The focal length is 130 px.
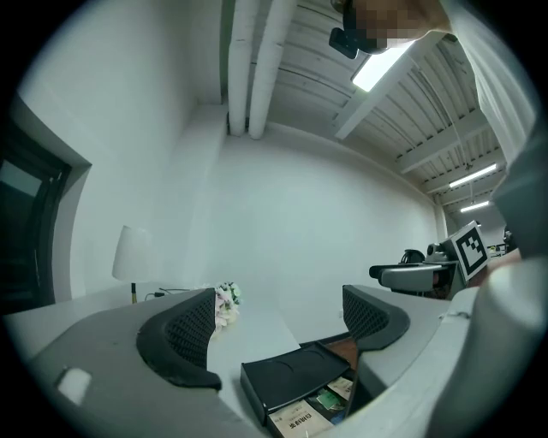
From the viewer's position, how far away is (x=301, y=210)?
1.28 metres

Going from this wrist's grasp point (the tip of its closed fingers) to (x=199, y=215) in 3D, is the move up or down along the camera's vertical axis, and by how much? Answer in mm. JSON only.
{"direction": "up", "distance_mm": 87}

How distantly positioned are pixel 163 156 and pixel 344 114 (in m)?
2.02

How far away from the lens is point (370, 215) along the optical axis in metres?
1.48

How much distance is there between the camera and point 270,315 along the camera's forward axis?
59.5 cm

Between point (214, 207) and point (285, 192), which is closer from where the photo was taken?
point (214, 207)

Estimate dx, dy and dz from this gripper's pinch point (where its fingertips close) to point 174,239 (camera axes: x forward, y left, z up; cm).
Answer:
(67.5, 73.3, -9.5)

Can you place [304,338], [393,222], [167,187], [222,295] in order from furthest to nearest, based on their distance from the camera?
[393,222], [304,338], [167,187], [222,295]

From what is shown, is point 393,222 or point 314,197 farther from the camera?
point 393,222

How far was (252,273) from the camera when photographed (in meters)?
1.07

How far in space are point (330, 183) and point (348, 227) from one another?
0.56 m

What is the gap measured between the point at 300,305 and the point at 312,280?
0.914ft

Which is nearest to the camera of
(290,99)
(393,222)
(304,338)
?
(304,338)

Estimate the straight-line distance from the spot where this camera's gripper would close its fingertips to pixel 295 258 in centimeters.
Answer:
112.8

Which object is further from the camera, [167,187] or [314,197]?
[314,197]

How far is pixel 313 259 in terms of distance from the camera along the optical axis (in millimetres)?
1211

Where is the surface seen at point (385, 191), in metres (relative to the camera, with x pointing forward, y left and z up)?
(1.647, -1.740, 0.445)

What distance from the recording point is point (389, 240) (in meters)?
1.49

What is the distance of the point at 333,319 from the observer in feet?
3.73

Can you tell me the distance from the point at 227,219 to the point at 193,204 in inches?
12.90

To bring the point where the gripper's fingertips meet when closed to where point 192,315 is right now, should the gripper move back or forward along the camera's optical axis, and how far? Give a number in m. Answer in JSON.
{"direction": "back", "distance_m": 0.057}

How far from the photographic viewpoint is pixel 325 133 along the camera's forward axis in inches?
56.38

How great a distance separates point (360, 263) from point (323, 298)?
0.62 m

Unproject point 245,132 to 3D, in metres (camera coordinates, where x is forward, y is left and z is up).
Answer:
(1.311, 0.346, 1.014)

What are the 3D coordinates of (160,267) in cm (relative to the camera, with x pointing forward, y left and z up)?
(71.8, 82.7, -34.7)

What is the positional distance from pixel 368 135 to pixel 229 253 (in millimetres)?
2489

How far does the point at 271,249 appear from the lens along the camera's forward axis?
3.759ft
